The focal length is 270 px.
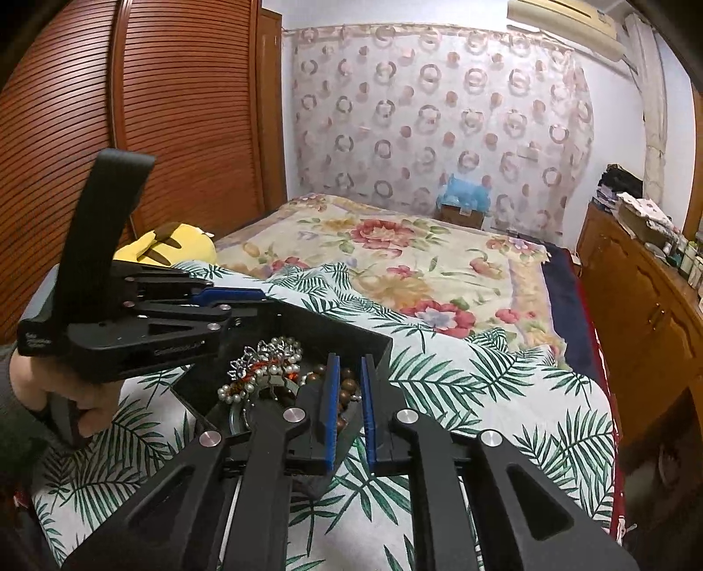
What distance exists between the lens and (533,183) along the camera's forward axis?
4.801 ft

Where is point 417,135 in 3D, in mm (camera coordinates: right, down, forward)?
(482, -1151, 1665)

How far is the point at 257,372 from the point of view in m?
0.21

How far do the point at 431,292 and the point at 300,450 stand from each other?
788 mm

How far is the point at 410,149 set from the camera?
1741mm

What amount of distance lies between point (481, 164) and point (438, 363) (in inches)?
73.97

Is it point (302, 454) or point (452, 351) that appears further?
point (452, 351)

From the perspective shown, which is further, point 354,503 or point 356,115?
point 356,115

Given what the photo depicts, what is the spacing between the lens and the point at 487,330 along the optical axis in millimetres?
657

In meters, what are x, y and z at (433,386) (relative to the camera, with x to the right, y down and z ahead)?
(0.077, 0.083, 0.231)

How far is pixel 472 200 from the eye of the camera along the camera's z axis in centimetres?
168.2

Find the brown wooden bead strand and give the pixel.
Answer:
(346, 388)

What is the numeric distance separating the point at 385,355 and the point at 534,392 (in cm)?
16.6

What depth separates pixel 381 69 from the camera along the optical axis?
1.44m

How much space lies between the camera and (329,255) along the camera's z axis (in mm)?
984

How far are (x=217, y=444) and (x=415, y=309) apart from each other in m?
0.71

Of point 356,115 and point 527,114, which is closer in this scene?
point 527,114

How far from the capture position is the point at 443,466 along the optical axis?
5.7 centimetres
